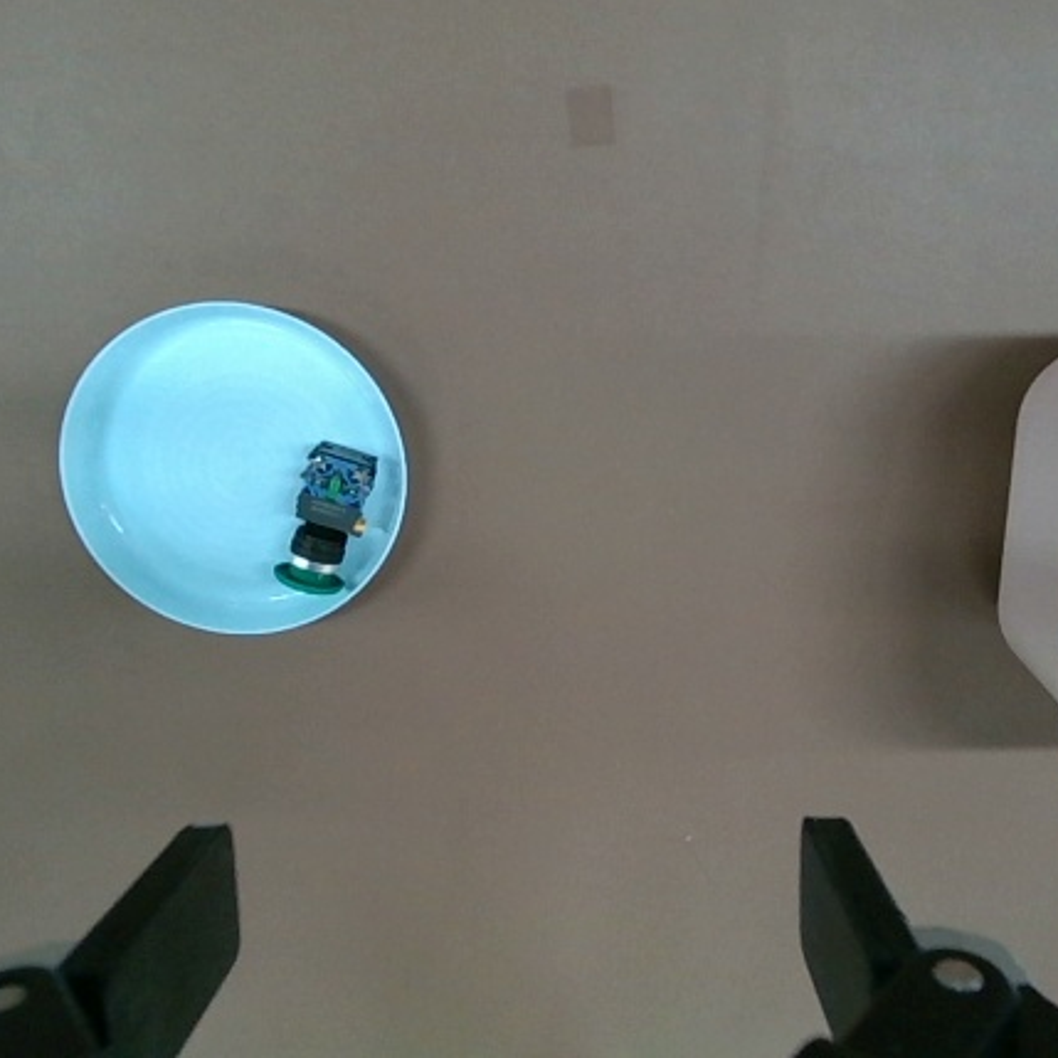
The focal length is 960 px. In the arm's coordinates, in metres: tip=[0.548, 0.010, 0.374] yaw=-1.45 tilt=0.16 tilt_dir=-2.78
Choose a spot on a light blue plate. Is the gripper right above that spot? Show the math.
Light blue plate: pixel (196, 418)
Going straight down, the gripper lands at: (539, 423)
Error right in the image ≈ -0.188 m
Error up in the image ≈ 0.008 m
Image right, in the arm's axes = (cos(yaw), sin(yaw)) = (cos(-1.45), sin(-1.45)) = (0.121, -0.993)
Image up, in the arm's axes = (-sin(yaw), cos(yaw)) = (0.993, 0.121)
Move = error right * image right + error up * image up = -0.188 * (0.121, -0.993) + 0.008 * (0.993, 0.121) = (-0.015, 0.188) m
Goal = tip + move = (0.548, 0.010) + (-0.015, 0.188) = (0.533, 0.198) m
Distance to move = sqrt((-0.015)^2 + 0.188^2) = 0.189 m
Lined up (within 0.02 m)? 0.189 >= 0.02, so no
